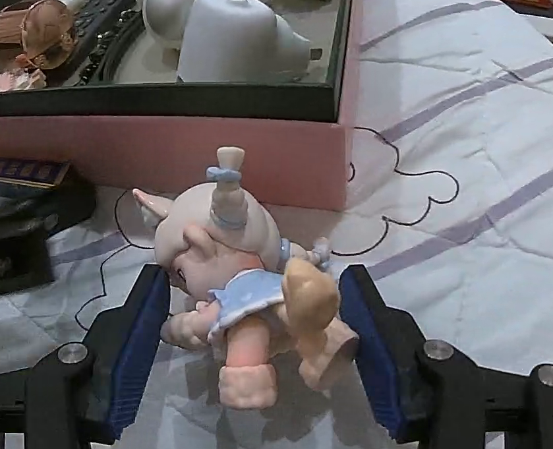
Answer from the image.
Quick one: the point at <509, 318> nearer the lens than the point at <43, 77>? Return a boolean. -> true
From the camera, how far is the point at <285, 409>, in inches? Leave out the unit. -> 4.7
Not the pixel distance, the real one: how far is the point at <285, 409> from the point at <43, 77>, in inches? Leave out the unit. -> 8.9
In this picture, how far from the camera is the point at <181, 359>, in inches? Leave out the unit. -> 5.2
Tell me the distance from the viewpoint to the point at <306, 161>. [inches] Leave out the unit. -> 5.4
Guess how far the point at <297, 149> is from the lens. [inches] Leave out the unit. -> 5.3
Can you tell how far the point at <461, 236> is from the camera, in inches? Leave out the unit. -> 5.6
